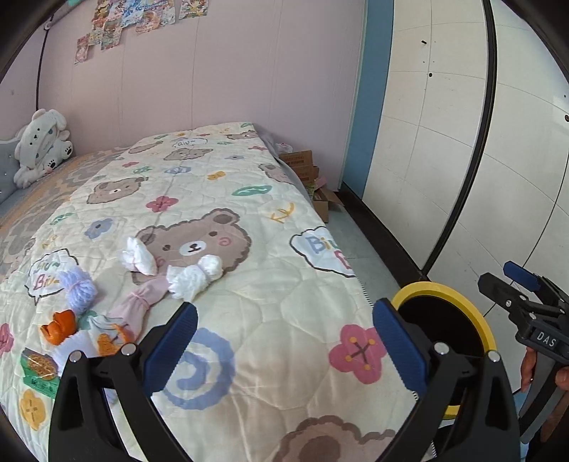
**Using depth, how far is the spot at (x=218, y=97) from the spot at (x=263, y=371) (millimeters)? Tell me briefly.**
Around 1626 mm, point to point.

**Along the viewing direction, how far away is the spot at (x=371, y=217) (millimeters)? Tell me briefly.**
Close to 1373 mm.

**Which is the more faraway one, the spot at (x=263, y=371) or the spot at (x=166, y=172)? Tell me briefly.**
Probably the spot at (x=166, y=172).

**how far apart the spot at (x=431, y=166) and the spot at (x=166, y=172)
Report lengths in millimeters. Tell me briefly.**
I get 1111 mm.

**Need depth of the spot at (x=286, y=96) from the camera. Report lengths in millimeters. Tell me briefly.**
About 1322 mm.

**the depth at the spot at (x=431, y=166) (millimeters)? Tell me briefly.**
805 mm or so.

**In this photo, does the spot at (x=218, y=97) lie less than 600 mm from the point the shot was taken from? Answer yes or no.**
No.

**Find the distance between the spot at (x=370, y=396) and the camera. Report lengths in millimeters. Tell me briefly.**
I'd say 179 mm.

